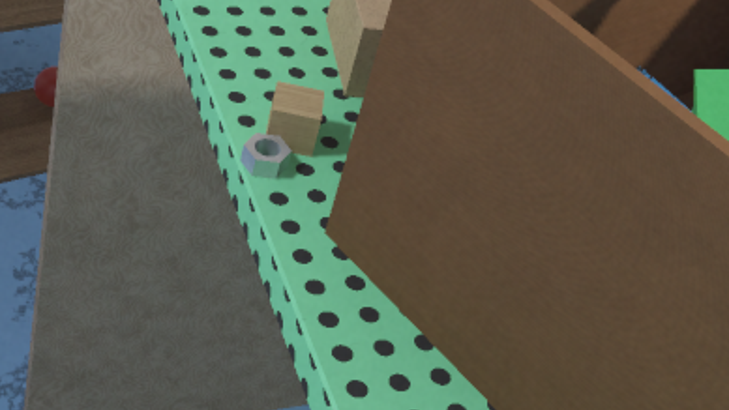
Input: Checking: how far is point (383,103) from my camera right now?
Output: About 662 mm.
Input: Let me know the depth of the cube at (297,117).
Output: Roughly 768 mm.
Input: Please report the distance between the lens and the nut at (265,156).
Output: It's roughly 758 mm from the lens.
Input: I need to know which is nearer the camera, point (147,186) or point (280,66).
Output: It looks like point (280,66) is nearer.
